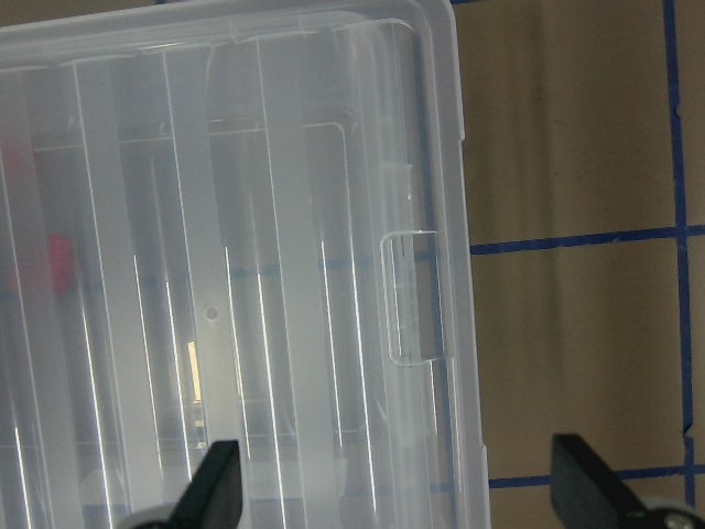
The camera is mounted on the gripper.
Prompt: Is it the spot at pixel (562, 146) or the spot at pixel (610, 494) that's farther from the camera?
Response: The spot at pixel (562, 146)

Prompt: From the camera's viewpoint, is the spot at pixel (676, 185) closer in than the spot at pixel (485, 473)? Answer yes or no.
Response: No

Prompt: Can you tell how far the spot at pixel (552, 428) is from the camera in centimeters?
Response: 52.1 centimetres

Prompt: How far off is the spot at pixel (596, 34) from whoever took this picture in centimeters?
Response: 48.1 centimetres

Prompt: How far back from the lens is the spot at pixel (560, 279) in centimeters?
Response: 50.6 centimetres

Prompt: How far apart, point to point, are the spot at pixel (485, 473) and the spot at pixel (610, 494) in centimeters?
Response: 23.7 centimetres

